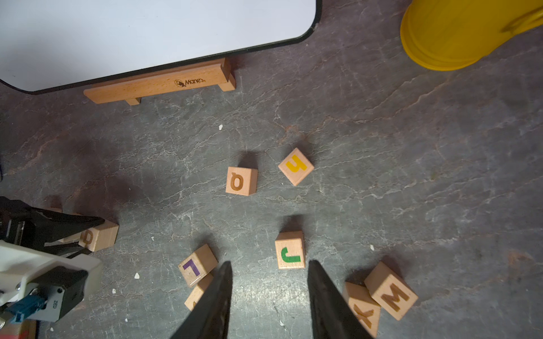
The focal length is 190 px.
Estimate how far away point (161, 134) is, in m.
0.285
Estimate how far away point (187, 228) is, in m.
0.269
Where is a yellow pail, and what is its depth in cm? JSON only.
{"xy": [451, 32], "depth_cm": 16.5}
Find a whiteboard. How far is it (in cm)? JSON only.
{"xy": [74, 41], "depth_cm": 20.5}
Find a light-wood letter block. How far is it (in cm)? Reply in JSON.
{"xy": [391, 292], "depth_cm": 18.5}
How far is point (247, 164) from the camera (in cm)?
25.4
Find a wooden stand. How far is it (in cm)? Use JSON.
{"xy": [208, 73], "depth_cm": 20.7}
